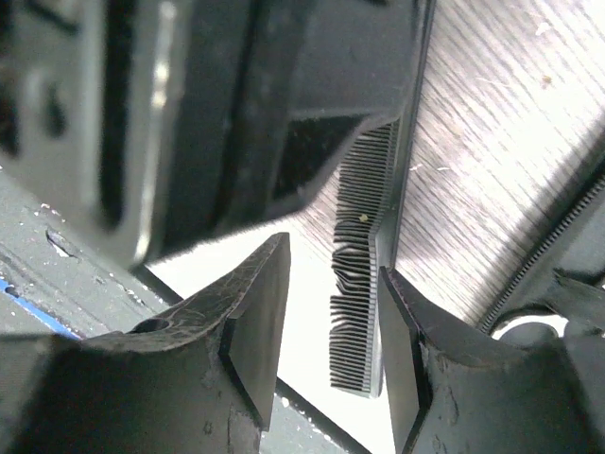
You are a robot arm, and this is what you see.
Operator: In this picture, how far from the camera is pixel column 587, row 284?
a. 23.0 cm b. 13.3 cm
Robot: b
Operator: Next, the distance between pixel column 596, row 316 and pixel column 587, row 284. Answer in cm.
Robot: 1.2 cm
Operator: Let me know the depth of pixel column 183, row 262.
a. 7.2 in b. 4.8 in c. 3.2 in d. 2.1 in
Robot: a
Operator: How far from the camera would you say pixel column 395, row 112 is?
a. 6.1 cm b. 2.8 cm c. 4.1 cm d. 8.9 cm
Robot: d
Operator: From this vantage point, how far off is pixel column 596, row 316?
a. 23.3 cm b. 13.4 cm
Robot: b
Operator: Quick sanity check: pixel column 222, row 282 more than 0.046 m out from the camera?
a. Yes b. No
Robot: a
